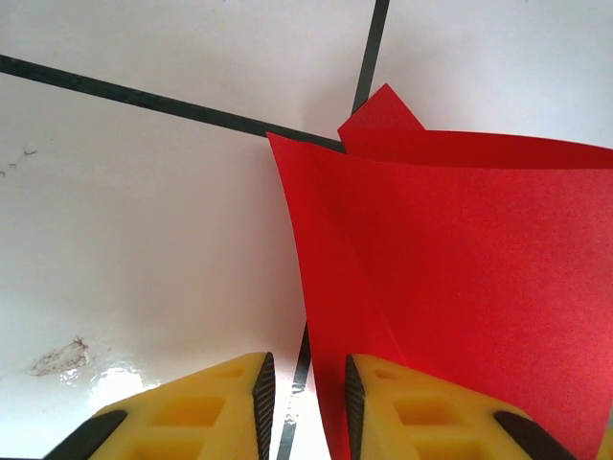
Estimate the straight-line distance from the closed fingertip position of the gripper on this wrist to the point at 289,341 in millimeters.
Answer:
19

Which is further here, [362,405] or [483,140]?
[483,140]

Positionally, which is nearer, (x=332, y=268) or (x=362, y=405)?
(x=362, y=405)

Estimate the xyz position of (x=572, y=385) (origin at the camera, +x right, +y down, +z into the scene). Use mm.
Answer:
(90, 52, 127)

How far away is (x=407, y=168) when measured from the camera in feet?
0.352

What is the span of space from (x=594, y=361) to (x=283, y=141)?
127mm

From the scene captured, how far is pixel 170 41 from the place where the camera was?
9.5 cm

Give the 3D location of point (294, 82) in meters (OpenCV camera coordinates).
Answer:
(-0.003, -0.041, 0.103)

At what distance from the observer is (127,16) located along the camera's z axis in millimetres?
93

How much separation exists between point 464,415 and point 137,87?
0.333 ft

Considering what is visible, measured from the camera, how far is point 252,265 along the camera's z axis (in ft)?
0.351

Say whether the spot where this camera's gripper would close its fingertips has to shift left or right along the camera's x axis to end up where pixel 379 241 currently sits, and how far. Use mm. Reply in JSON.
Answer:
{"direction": "right", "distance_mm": 20}

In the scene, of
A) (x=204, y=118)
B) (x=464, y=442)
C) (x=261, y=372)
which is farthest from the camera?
(x=204, y=118)

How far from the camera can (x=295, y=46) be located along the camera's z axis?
0.335ft

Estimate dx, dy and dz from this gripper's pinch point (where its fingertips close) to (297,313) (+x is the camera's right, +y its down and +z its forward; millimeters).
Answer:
(-4, -10, 18)

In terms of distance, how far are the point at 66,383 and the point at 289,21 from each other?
0.114 meters

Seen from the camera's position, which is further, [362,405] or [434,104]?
[434,104]

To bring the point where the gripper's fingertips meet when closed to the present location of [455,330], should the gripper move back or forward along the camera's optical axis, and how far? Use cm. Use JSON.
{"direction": "forward", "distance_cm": 2.3}

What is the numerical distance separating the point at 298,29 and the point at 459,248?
77 millimetres

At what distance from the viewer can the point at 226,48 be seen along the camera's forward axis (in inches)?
3.87

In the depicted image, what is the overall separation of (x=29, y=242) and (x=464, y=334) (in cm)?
12.5

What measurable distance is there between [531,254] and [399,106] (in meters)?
0.061

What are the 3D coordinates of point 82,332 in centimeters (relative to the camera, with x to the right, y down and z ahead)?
(-5.9, 2.6, 9.9)

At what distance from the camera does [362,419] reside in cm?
7.2

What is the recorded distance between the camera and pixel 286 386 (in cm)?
11.4

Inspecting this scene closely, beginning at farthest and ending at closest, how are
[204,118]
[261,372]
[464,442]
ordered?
[204,118] → [261,372] → [464,442]

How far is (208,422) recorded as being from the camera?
7.2 cm
